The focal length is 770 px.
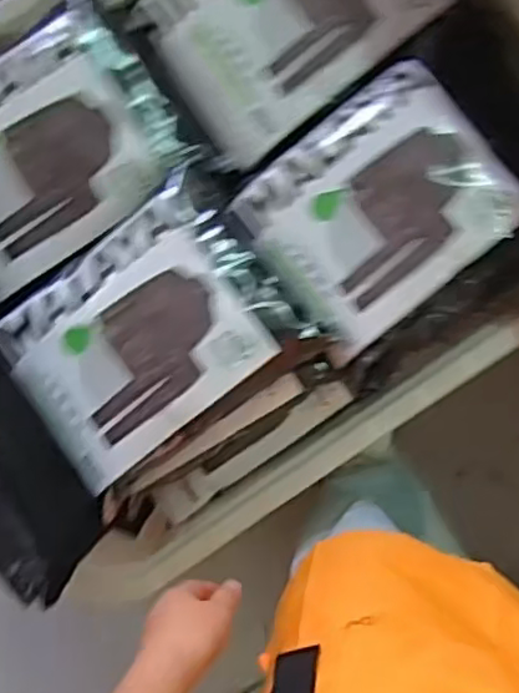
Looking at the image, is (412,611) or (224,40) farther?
(224,40)

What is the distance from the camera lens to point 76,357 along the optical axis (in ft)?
2.603

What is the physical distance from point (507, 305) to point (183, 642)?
540 millimetres

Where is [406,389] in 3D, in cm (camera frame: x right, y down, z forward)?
(16.5, 4.8, 85.1)

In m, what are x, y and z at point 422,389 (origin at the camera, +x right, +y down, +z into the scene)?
(0.183, 0.048, 0.846)

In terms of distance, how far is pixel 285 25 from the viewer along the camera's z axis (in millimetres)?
787

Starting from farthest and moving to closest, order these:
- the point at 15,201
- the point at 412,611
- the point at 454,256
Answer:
the point at 15,201 → the point at 454,256 → the point at 412,611

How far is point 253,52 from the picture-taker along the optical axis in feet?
2.623

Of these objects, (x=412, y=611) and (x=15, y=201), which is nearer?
(x=412, y=611)

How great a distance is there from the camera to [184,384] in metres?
0.773

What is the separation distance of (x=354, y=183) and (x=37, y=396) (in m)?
0.392

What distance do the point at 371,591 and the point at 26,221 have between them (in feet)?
1.710

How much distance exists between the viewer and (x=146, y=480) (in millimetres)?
821

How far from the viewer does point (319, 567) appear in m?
0.696

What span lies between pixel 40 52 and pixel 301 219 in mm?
318

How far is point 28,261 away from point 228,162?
24.3cm

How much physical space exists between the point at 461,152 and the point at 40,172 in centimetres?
44.2

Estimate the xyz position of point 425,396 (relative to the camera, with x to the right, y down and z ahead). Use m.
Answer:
(0.183, 0.055, 0.835)

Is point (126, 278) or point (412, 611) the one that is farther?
point (126, 278)

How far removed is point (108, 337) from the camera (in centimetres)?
78.8

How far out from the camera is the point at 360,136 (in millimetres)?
768

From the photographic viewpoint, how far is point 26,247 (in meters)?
0.844

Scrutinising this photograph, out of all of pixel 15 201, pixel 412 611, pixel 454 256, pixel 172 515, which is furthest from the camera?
pixel 172 515
